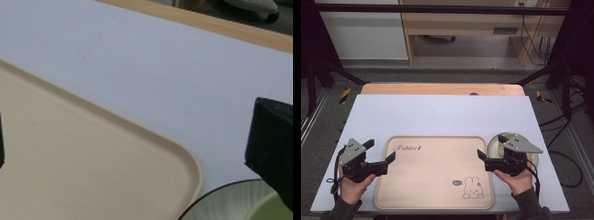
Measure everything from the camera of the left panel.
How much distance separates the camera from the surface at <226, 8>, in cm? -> ~180.0 cm
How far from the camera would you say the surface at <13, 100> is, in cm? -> ~28.8 cm
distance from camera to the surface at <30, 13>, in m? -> ~0.446 m
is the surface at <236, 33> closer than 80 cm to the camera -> Yes
